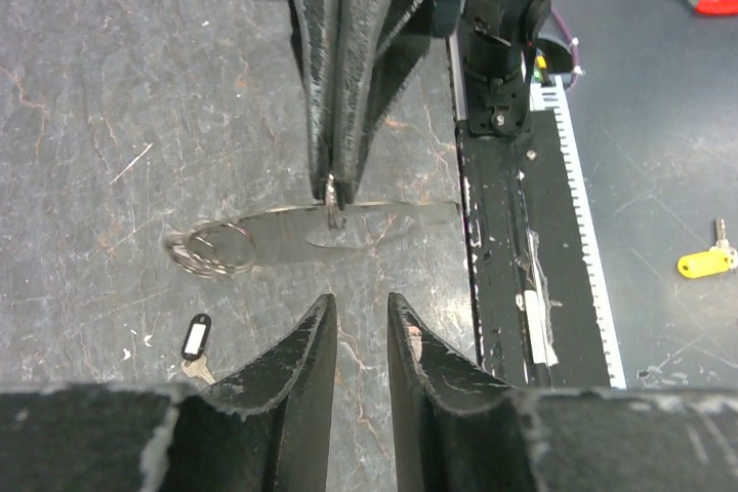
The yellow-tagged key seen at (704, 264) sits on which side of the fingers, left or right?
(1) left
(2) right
(2)
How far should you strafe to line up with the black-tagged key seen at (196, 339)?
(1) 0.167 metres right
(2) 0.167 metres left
(2)
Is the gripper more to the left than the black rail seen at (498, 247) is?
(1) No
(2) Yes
(2)
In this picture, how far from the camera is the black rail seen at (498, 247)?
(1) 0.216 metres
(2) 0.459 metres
(2)
